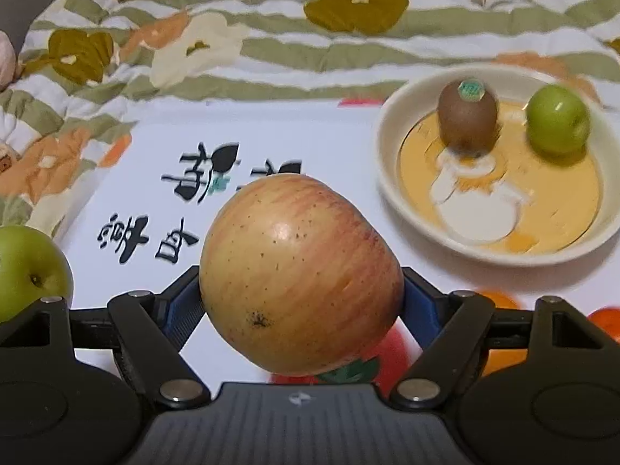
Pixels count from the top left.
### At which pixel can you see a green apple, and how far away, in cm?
17,274, 13 cm

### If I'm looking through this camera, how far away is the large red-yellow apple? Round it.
Somewhere near 10 cm.

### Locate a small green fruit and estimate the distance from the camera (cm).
558,121, 24 cm

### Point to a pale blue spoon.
This photo doesn't show any pale blue spoon.

